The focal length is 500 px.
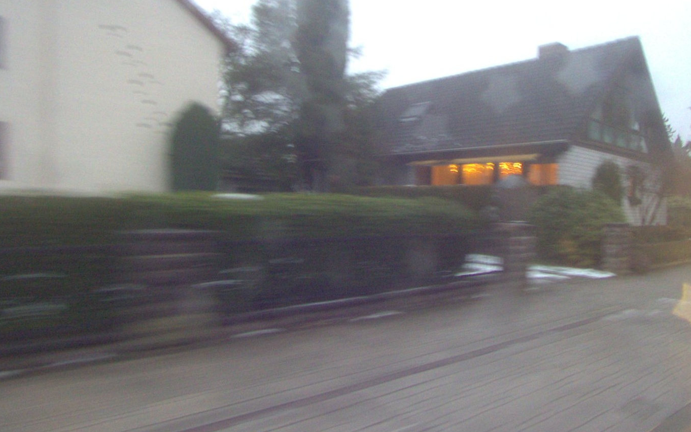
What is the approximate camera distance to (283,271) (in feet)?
20.1

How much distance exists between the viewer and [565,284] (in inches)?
372

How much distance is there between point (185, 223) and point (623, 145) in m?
19.0

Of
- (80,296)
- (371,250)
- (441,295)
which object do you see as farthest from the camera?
(441,295)

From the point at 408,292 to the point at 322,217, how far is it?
1679 millimetres

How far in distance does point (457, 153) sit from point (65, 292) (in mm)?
15766

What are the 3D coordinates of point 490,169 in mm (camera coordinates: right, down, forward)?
(5707, -1766, 19697)

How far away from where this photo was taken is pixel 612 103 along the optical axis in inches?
864

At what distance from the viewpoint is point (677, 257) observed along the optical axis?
14674 mm

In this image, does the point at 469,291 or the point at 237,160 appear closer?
the point at 469,291

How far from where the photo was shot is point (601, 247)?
12471 millimetres

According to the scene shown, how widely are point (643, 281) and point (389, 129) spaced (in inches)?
590

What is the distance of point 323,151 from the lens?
22.3m

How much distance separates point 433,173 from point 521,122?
452cm

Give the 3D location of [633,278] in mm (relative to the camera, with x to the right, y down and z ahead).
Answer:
(6757, 1401, 11617)

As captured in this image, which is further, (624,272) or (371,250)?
(624,272)

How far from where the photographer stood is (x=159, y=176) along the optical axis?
1673 cm

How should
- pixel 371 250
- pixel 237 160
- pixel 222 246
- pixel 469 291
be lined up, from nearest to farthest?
pixel 222 246 < pixel 371 250 < pixel 469 291 < pixel 237 160

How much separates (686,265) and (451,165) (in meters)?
9.53

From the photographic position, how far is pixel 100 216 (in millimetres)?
4932

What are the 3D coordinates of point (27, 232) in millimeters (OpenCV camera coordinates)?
(-2835, 147, 4577)

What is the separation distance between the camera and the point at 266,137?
2422 cm

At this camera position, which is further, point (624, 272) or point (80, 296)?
point (624, 272)
